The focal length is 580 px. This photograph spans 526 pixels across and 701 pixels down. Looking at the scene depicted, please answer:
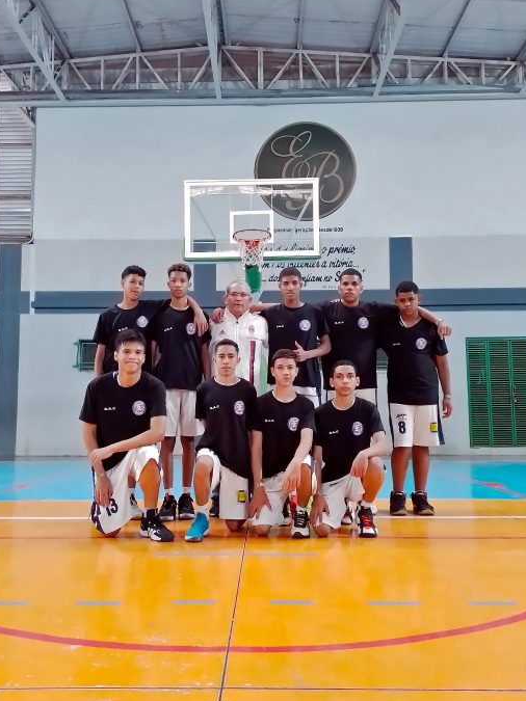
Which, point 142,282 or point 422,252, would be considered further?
point 422,252

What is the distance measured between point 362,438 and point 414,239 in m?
9.44

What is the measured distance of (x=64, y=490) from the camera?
632cm

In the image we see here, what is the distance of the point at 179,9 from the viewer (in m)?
12.3

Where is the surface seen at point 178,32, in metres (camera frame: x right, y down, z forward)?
(-1.91, -7.15, 12.98)

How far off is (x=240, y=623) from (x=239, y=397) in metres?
1.94

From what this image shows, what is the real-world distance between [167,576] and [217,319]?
2.38 m

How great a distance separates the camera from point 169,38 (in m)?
13.2

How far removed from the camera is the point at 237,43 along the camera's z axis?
13382mm

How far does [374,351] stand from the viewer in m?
4.80

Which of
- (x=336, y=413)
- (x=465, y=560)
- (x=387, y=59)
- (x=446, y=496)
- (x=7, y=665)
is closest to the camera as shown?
(x=7, y=665)

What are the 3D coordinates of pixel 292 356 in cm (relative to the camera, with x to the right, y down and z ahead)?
(21, 4, 405)

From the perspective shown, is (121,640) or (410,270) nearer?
(121,640)

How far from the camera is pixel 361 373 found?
15.4 ft

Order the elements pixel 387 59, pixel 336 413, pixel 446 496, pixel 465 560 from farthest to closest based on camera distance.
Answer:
1. pixel 387 59
2. pixel 446 496
3. pixel 336 413
4. pixel 465 560

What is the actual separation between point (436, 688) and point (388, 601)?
0.79m

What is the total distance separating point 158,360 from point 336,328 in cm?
149

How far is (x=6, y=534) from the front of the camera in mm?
3833

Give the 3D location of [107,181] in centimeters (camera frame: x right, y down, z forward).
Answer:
(-345, -376, 1275)

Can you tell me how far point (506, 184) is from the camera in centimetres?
1270

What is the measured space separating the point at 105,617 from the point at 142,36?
13687mm

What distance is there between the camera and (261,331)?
4.76m

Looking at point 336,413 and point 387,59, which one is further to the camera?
point 387,59
